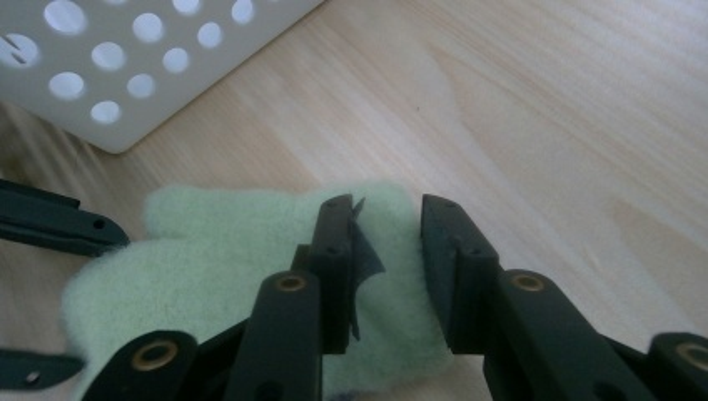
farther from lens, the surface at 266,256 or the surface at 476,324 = surface at 266,256
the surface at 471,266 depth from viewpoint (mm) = 70
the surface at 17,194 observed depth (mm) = 103
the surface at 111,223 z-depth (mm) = 109
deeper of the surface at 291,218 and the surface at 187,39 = surface at 187,39
